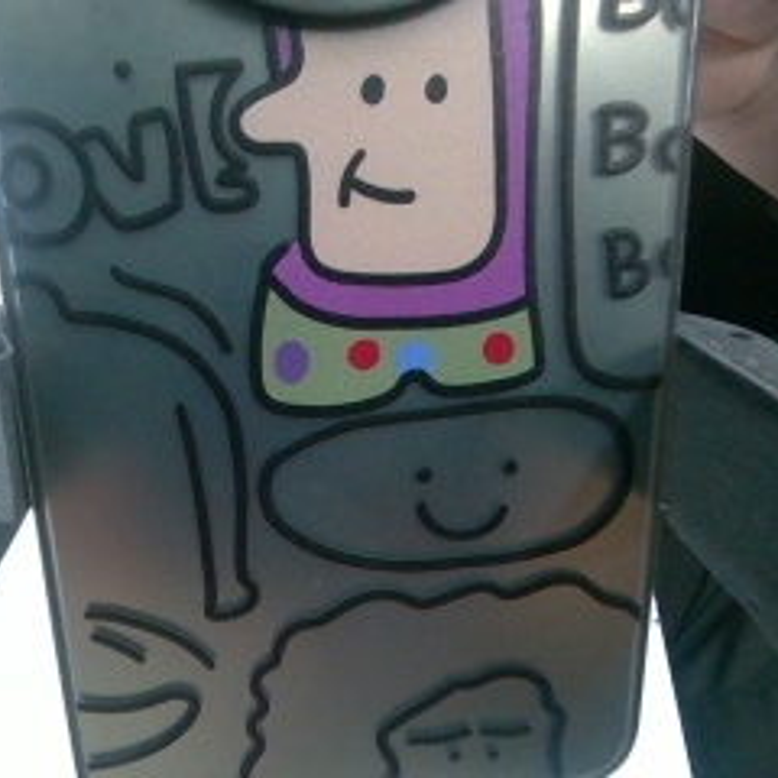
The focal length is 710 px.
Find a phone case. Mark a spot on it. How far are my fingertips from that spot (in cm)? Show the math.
Where the fingertips would meet: at (336, 359), depth: about 10.8 cm
Phone case: at (335, 199), depth: about 7.2 cm
Ahead = object depth - fingertip depth = 7.2 - 10.8 = -3.6 cm
Right of the fingertips: about -0.2 cm
Down from the fingertips: about -1.5 cm
Total distance = sqrt(ahead^2 + right^2 + down^2) = sqrt((-3.6)^2 + (-0.2)^2 + (-1.5)^2) = 3.9 cm
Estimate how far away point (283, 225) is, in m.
0.07
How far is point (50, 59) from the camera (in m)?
0.07
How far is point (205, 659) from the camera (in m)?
0.08
